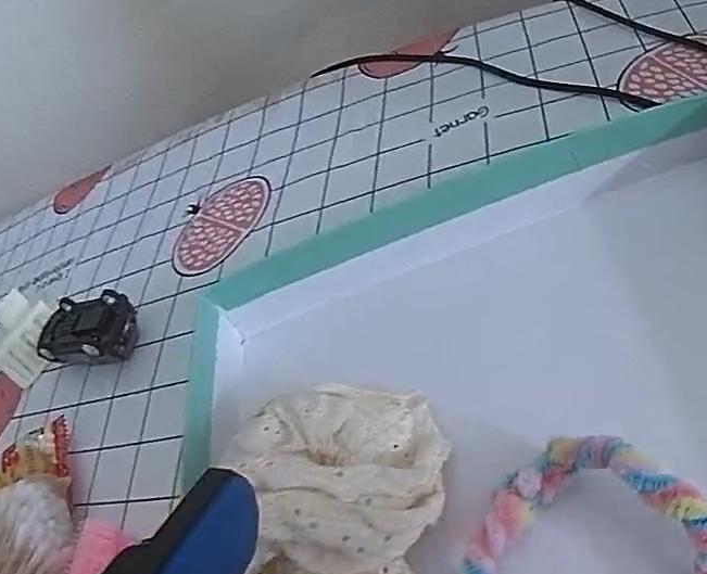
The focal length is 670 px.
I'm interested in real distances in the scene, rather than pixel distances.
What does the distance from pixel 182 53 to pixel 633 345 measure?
449 millimetres

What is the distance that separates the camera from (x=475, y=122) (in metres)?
0.326

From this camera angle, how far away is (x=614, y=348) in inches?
8.19

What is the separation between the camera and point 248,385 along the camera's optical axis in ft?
0.922

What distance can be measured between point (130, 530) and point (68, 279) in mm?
221

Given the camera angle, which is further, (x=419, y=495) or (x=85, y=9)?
(x=85, y=9)

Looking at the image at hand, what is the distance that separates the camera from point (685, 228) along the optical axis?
22.2 centimetres

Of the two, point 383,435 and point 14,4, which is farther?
point 14,4

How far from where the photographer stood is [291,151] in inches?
15.38

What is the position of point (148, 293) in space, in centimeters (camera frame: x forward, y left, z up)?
(37.1, 11.9, -0.4)

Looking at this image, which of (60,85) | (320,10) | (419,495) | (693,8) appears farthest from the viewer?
(60,85)

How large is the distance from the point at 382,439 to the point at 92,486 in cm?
17.1

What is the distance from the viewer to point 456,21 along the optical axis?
18.43 inches

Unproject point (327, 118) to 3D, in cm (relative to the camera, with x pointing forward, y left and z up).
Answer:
(39.6, 1.8, 10.0)

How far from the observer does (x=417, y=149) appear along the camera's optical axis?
33.3cm

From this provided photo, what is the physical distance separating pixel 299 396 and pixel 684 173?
0.170 metres

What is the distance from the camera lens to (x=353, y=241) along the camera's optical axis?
0.270 m

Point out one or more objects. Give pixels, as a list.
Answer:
- cream lace scrunchies (343, 546)
- pastel braided hair tie (598, 551)
